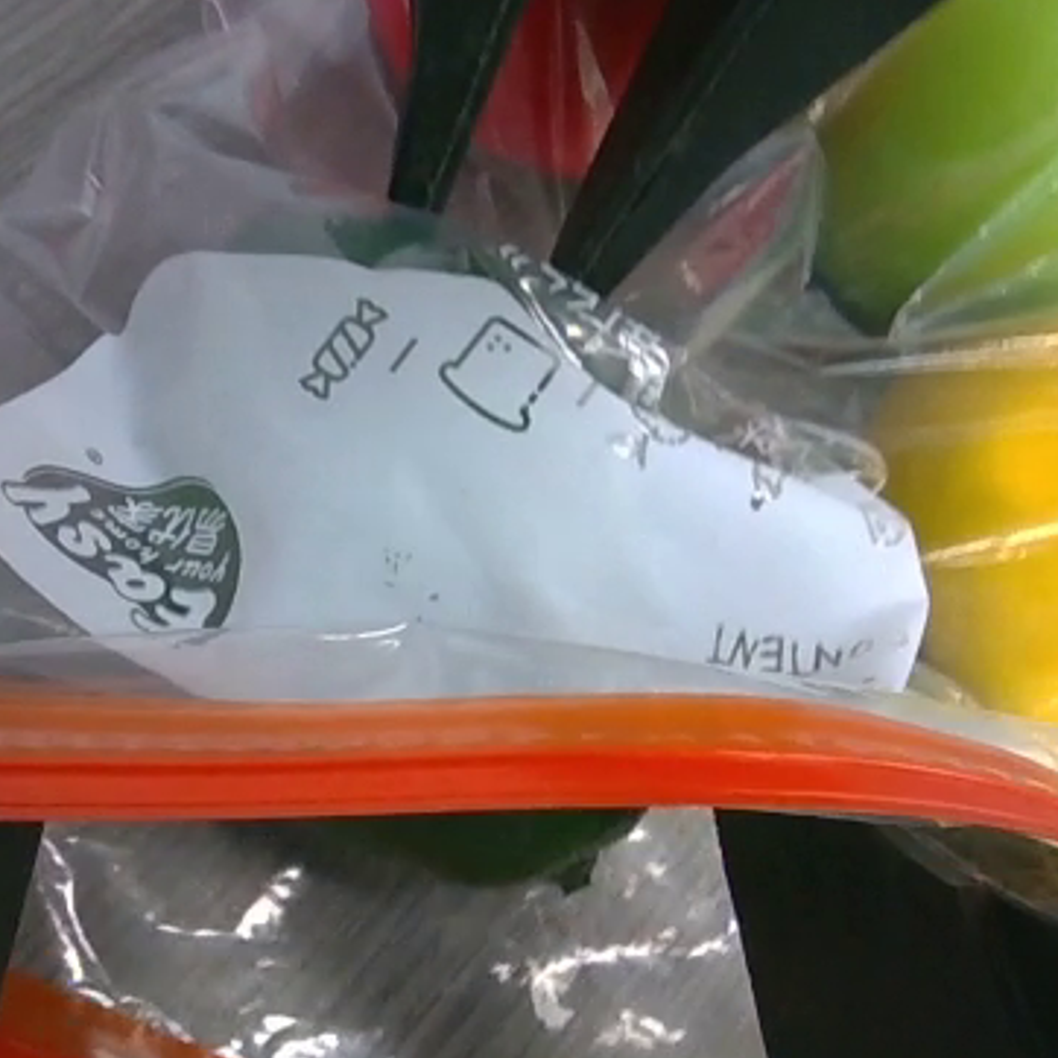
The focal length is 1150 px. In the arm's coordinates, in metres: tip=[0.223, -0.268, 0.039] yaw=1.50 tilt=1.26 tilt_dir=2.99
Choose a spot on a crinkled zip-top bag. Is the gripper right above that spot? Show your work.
Crinkled zip-top bag: pixel (422, 507)
Where the gripper would land: (378, 716)
Error right in the picture: about -0.007 m (measured in the arm's xy plane; from this camera angle, the point appears right of the landing spot)
Error up in the picture: about 0.011 m
Picture right, in the arm's axes = (cos(yaw), sin(yaw)) = (cos(1.50), sin(1.50)) = (0.071, 0.997)
Picture up, in the arm's axes = (-sin(yaw), cos(yaw)) = (-0.997, 0.071)
Move = error right * picture right + error up * picture up = -0.007 * (0.071, 0.997) + 0.011 * (-0.997, 0.071) = (-0.011, -0.006) m
Goal = tip + move = (0.223, -0.268) + (-0.011, -0.006) = (0.212, -0.274) m
Length of the move = sqrt((-0.011)^2 + (-0.006)^2) = 0.013 m
Lined up (within 0.02 m)? 0.013 < 0.02, so yes
